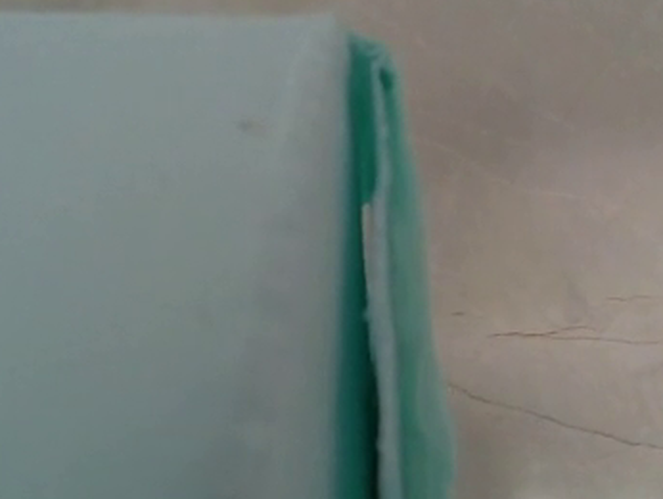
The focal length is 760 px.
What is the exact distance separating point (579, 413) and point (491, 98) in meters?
0.076

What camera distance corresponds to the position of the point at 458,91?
0.169 m

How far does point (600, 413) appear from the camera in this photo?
0.173m

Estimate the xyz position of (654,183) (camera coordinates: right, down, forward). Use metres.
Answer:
(0.072, -0.015, 0.164)

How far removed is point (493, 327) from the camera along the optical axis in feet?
0.573

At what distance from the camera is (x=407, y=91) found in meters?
0.170

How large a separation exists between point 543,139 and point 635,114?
2.0 cm

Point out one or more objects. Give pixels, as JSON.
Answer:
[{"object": "box", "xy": [45, 386]}]

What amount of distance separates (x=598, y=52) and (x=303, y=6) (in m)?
0.066

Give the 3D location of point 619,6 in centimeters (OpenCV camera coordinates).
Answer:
(6.2, -5.2, 16.1)

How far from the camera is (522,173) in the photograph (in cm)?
16.9

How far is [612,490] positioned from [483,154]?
0.086 m

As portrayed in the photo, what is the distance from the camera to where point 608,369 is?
0.563ft

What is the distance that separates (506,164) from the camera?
0.169 metres

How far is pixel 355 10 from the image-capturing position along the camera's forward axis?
0.559ft
